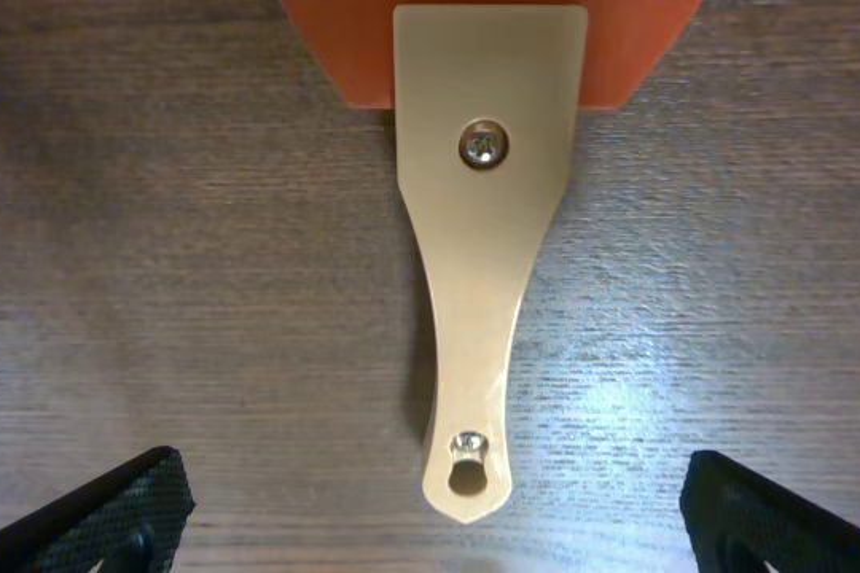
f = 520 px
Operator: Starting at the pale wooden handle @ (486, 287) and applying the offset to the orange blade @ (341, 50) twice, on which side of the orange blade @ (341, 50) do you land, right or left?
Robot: left
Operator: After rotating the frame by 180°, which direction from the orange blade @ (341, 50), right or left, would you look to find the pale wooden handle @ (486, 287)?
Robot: left
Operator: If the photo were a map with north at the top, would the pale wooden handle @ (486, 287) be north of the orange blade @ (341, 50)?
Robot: no
